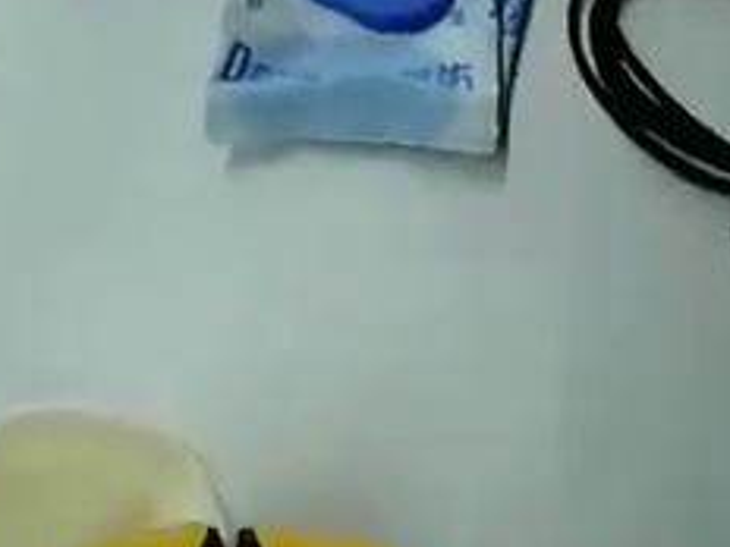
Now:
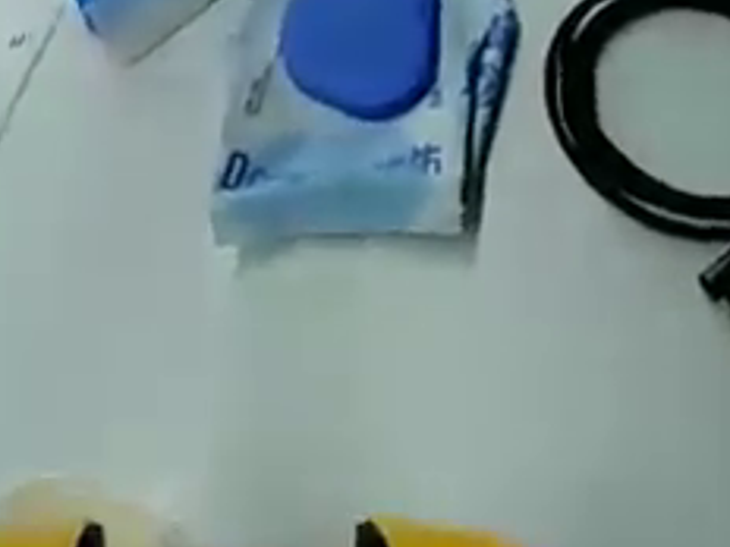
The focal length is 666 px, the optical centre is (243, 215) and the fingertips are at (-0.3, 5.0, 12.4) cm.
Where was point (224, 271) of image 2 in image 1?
[212, 172]
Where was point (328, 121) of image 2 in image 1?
[339, 26]
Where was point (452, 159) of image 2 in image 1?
[483, 77]
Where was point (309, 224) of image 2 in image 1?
[319, 128]
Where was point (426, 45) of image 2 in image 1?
out of view
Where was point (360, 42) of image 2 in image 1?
out of view
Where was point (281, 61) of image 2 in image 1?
out of view
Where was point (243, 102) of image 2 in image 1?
out of view
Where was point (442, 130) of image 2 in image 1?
[469, 49]
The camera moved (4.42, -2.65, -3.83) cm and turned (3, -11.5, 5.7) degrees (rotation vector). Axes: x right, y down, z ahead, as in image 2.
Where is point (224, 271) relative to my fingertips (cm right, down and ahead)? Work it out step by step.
Same point in image 1: (212, 172)
Lens distortion: small
Without the rotation = (212, 172) rotated by (-3, 11.5, -5.7) degrees = (344, 203)
Parallax in x = 344 - 224 = 120 px
Pixels from centre = 344 - 243 = 101 px
Depth = (focal length × move right - pixels from centre × move ahead) / parallax = (666 × 4.42 - 101 × (-3.83)) / 120 = (2943.72 - (-386.83)) / 120 = 3330.55 / 120 = 27.8 cm
Right of the camera = (x - centre x) × depth / focal length = (224 - 243) × 27.8 / 666 = -0.8 cm
Down from the camera = (y - centre y) × depth / focal length = (271 - 215) × 27.8 / 666 = 2.3 cm
From the fingertips = (right, down, depth) - fingertips = (-0.8, 2.3, 27.8) - (-0.3, 5.0, 12.4) = (-0.5, -2.7, 15.4) cm
Between the fingers? no
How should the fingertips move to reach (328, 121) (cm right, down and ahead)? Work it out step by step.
Same point in image 1: (339, 26)
Lens distortion: small
Without the rotation = (339, 26) rotated by (-3, 11.5, -5.7) degrees = (460, 40)
Parallax in x = 460 - 328 = 132 px
Pixels from centre = 460 - 243 = 217 px
Depth = (focal length × move right - pixels from centre × move ahead) / parallax = (666 × 4.42 - 217 × (-3.83)) / 132 = (2943.72 - (-831.11)) / 132 = 3774.83 / 132 = 28.6 cm
Right of the camera = (x - centre x) × depth / focal length = (328 - 243) × 28.6 / 666 = 3.7 cm
Down from the camera = (y - centre y) × depth / focal length = (121 - 215) × 28.6 / 666 = -4.0 cm
From the fingertips = (right, down, depth) - fingertips = (3.7, -4.0, 28.6) - (-0.3, 5.0, 12.4) = (4.0, -9.0, 16.2) cm
Between the fingers? no
